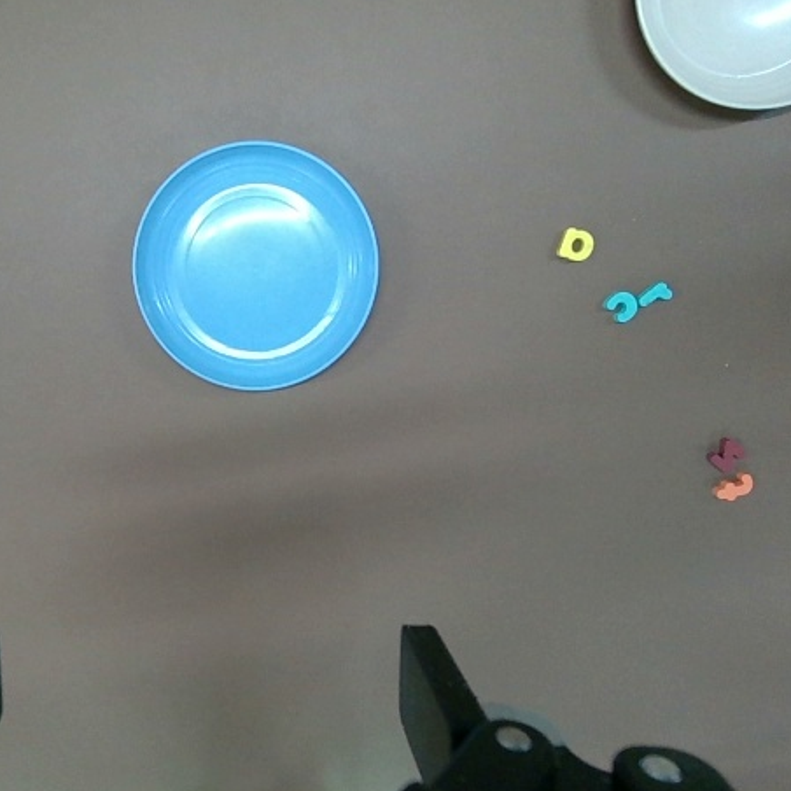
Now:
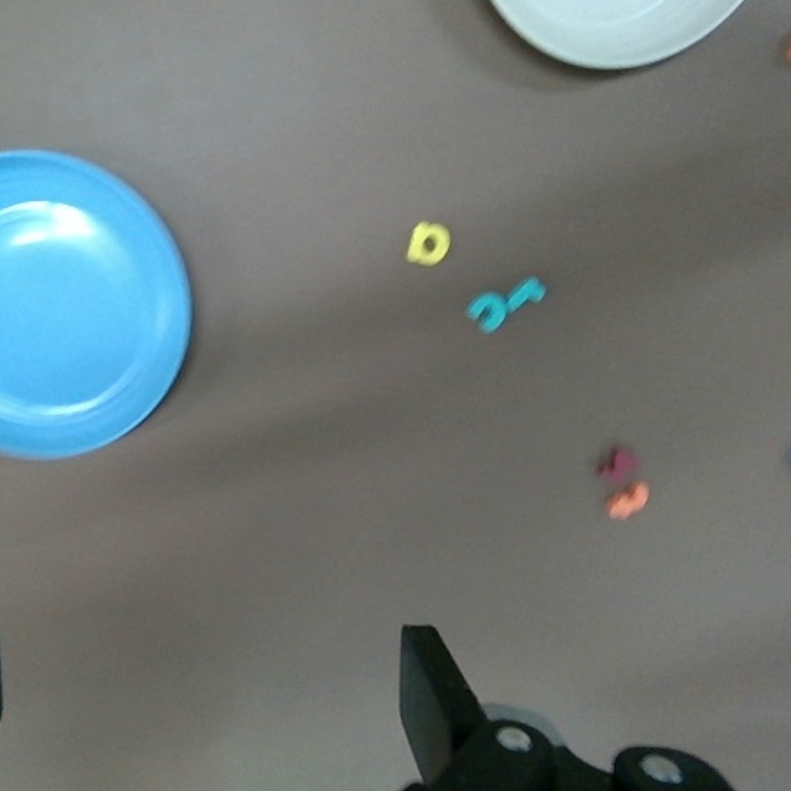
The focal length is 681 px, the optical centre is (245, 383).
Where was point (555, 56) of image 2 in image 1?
[699, 96]
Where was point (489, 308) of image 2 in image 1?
[623, 303]
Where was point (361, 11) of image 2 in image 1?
[539, 55]
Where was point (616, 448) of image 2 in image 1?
[726, 438]
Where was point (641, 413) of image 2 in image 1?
[750, 409]
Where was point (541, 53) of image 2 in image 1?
[687, 92]
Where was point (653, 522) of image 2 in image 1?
[754, 510]
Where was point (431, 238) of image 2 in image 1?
[578, 241]
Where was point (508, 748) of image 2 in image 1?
on the gripper
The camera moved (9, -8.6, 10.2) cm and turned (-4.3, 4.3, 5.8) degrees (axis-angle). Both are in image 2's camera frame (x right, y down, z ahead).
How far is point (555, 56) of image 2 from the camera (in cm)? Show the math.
In image 1: (699, 96)
Lens distortion: small
With the camera's turn undone = (699, 96) rotated by (4.3, -4.3, -5.8) degrees = (611, 6)
Parallax in x = 611 - 555 = 56 px
Pixels from centre = 611 - 245 = 366 px
Depth = (focal length × move right - pixels from centre × move ahead) / parallax = (681 × 9 - 366 × 10.2) / 56 = (6129 - 3733.2) / 56 = 2395.8 / 56 = 42.8 cm
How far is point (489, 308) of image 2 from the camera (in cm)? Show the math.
In image 1: (623, 303)
Lens distortion: small
With the camera's turn undone = (623, 303) rotated by (4.3, -4.3, -5.8) degrees = (551, 220)
Parallax in y = 220 - 308 = -88 px
Pixels from centre = 220 - 383 = -163 px
Depth = (focal length × move down - pixels from centre × move ahead) / parallax = (681 × (-8.6) - (-163) × 10.2) / (-88) = (-5856.6 - (-1662.6)) / (-88) = -4194 / (-88) = 47.7 cm
